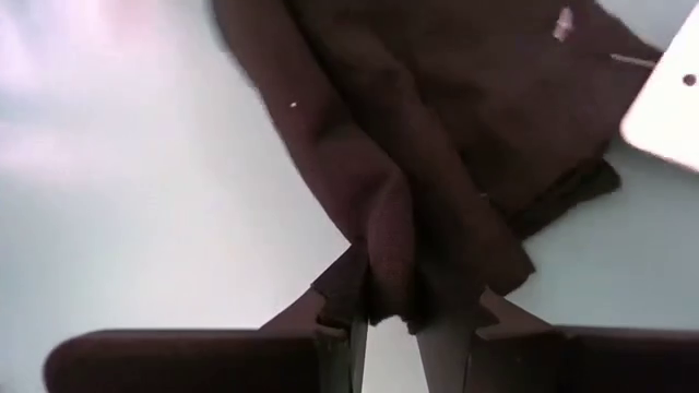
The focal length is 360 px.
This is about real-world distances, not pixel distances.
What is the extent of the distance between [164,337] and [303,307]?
3.2cm

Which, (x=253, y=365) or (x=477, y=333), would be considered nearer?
(x=253, y=365)

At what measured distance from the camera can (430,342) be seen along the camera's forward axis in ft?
0.259

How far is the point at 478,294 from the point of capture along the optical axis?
7.1 centimetres

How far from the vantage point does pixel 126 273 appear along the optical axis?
0.233m

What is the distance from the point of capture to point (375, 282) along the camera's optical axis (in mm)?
88

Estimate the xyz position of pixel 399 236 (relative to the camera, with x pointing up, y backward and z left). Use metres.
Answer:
(-0.010, -0.097, -0.012)

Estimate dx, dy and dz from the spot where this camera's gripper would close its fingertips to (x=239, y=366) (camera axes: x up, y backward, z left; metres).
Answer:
(0.002, 0.075, 0.022)

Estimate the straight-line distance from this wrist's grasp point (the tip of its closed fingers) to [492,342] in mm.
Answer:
58

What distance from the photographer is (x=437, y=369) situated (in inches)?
2.98

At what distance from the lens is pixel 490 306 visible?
0.214 feet

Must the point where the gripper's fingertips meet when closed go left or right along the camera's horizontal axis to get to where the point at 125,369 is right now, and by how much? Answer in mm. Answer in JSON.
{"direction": "left", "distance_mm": 33}

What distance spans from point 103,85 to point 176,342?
0.286 m

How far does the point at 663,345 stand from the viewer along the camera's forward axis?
0.034m

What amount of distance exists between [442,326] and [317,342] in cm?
4.5

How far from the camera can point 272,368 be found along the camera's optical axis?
3.4 centimetres

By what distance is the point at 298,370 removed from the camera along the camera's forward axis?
3.4cm

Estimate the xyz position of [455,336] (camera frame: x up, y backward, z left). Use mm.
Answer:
(-25, -65, -19)

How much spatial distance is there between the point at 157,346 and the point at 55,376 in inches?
0.44

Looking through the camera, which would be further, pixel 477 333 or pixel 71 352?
pixel 477 333

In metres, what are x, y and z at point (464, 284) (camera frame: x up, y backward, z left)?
(-0.018, -0.075, -0.024)
